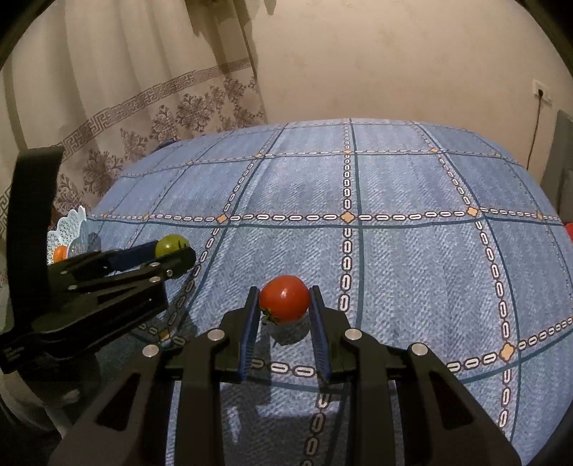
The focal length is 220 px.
1. Which is the more faraway one, the patterned curtain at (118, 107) or the red tomato?
the patterned curtain
2. More than 2 in wide: is that true of the red tomato?
no
